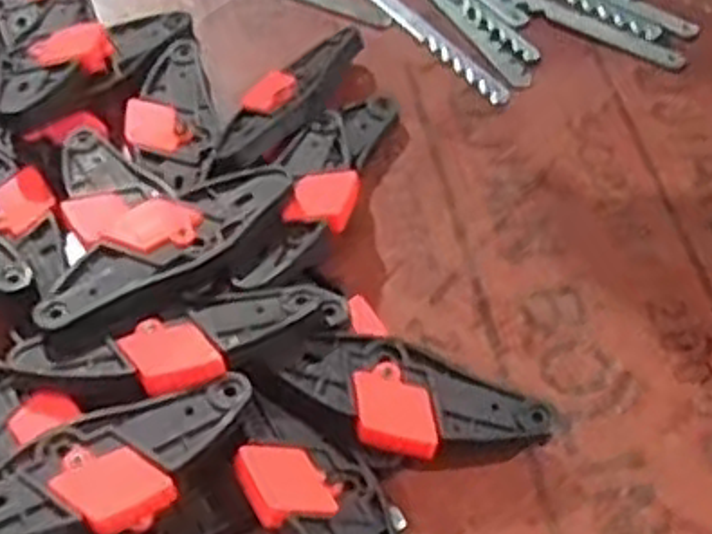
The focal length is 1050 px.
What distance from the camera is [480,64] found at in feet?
1.931

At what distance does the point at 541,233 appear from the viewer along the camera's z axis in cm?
51.2

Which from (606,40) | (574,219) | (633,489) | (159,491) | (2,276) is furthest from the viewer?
(606,40)

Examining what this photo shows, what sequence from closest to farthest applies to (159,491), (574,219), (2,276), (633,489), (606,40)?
(159,491)
(633,489)
(2,276)
(574,219)
(606,40)

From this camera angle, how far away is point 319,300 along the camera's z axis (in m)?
0.448

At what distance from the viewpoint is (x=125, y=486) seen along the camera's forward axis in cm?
38.5

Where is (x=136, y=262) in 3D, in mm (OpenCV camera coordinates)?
(-93, -2, 446)

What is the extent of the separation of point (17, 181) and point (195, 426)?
18.3cm

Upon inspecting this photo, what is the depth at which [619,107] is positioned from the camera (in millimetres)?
567

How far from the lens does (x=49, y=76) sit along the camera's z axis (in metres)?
0.528

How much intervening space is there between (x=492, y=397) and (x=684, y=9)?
1.020 ft

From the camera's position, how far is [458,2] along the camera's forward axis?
624 millimetres

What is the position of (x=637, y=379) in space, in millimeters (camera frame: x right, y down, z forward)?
(124, 50, 461)

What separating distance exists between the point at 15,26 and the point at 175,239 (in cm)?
21.5

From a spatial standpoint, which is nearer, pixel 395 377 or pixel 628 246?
pixel 395 377

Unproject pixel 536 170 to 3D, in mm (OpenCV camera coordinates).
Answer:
(93, -50, 541)

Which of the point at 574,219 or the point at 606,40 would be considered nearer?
the point at 574,219

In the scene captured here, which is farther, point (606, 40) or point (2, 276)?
point (606, 40)

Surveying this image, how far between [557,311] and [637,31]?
21.1cm

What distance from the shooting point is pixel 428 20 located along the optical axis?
0.614m

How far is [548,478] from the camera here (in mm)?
428

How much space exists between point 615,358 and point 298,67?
0.231 m

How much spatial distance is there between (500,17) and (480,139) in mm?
101
